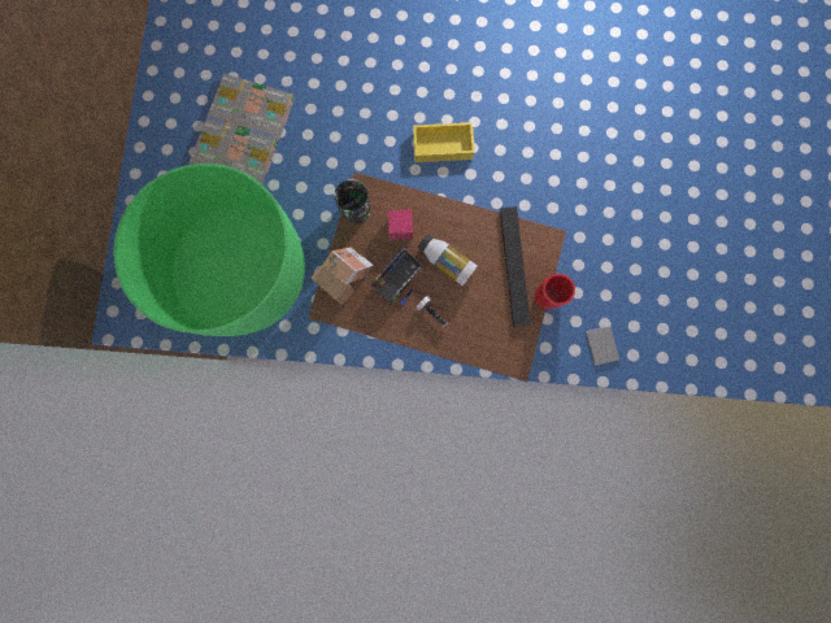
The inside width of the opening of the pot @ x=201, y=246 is 25 cm.
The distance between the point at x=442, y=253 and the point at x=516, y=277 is 14 cm.
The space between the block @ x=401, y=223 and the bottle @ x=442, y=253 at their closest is 2 cm.
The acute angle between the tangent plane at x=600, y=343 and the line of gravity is 90 degrees.
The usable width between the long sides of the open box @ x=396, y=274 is 4 cm.
